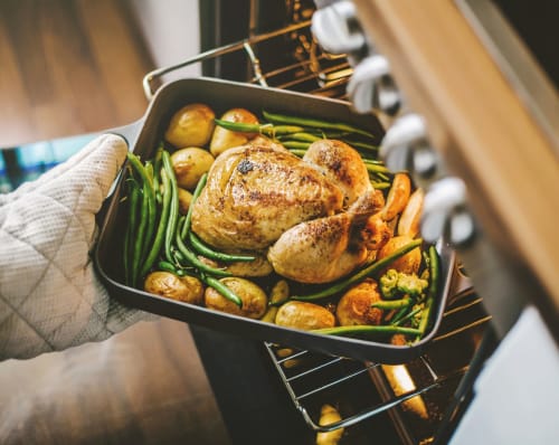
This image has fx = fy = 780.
Operator: depth of the green bean at (360, 274)
A: 81.2 cm B: 49.8 cm
Robot: A
Operator: Find out if the metal wire rack at (348, 374) is farther than 40 cm from the camera
A: Yes B: No
Robot: A
Operator: Please report the distance between the lens and the broccoli floret at (401, 284).
A: 52.0 cm B: 79.1 cm
Robot: B
Operator: Looking at this photo, what's the depth of the baby potato at (245, 294)?
A: 44.1 cm B: 79.7 cm
Robot: B
